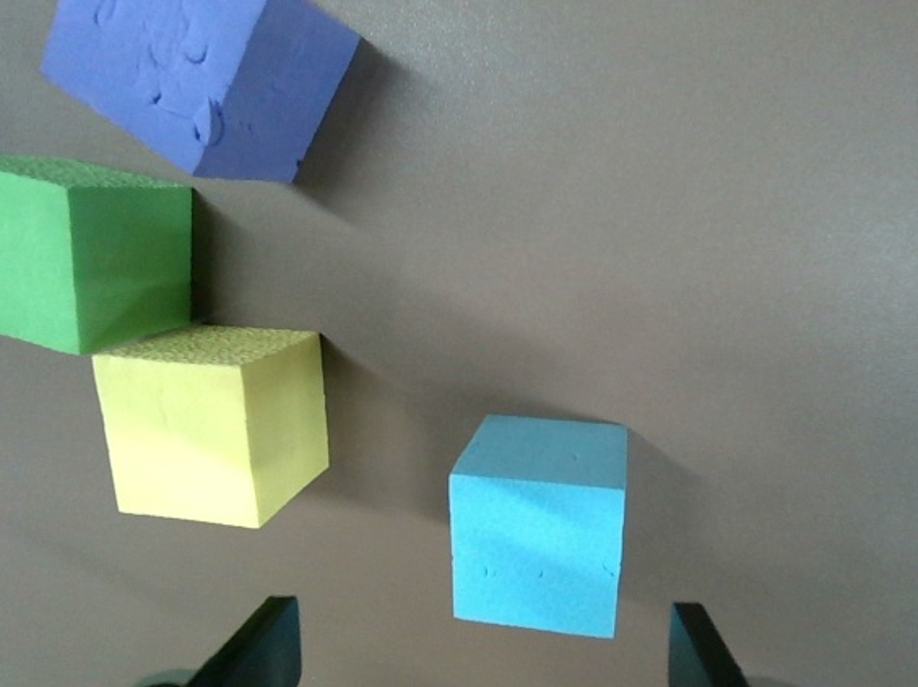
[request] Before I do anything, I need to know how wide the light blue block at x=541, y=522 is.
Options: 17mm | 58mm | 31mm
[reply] 58mm
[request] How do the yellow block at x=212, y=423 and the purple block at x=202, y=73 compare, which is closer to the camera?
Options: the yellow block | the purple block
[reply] the purple block
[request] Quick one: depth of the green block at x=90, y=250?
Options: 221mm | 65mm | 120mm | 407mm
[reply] 221mm
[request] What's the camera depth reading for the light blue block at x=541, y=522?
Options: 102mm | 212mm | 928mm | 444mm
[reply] 212mm
